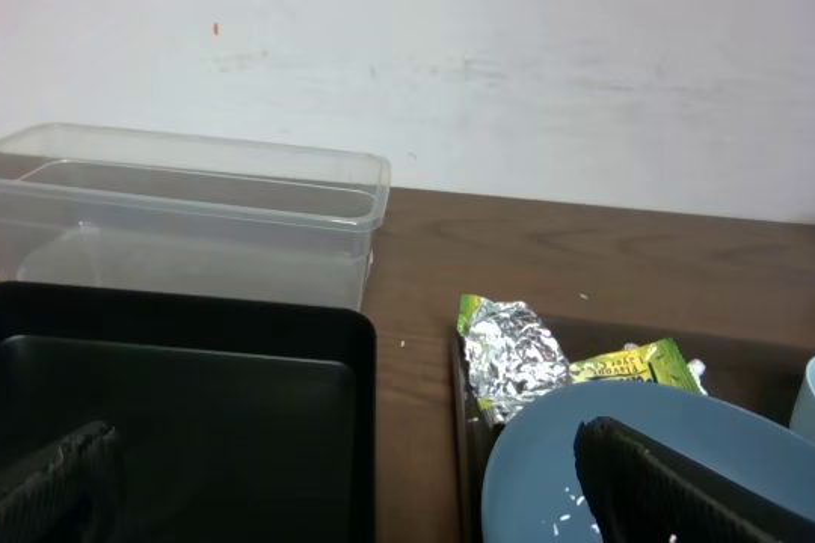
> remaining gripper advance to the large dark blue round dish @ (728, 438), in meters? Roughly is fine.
0.12 m
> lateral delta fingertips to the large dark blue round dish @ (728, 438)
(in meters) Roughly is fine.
0.20 m right
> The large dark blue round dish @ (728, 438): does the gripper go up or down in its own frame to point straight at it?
down
